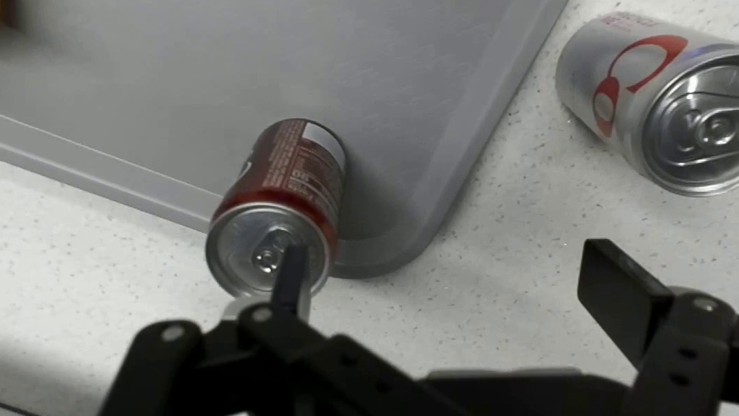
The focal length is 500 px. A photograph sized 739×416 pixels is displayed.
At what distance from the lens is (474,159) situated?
288mm

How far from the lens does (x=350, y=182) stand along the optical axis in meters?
0.312

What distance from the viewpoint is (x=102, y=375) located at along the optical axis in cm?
39.8

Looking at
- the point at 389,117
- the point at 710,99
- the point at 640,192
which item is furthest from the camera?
the point at 640,192

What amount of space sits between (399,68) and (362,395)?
0.226 meters

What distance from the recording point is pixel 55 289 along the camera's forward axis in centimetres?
35.8

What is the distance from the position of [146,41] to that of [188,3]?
0.033 m

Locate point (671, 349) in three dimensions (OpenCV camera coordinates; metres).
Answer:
(0.054, 0.025, 0.093)

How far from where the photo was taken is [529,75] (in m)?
0.283

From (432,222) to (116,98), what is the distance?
0.656 ft

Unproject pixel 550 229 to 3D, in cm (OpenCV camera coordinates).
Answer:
(11.6, 1.4, 32.9)

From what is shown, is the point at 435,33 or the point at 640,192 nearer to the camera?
the point at 435,33

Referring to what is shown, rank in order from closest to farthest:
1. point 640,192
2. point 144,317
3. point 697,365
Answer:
point 697,365
point 640,192
point 144,317

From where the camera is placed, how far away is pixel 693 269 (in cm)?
34.1

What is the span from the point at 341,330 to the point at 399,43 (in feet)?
0.682

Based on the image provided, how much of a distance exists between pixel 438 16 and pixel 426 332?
0.719ft

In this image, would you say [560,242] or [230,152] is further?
[560,242]

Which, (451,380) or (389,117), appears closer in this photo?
(451,380)

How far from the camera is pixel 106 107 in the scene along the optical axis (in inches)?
11.47

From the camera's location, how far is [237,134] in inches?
11.74

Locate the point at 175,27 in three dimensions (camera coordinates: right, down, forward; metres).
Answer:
(-0.105, -0.098, 0.269)

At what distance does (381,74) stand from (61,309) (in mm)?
293

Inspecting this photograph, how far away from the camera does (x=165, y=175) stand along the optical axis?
1.023 feet
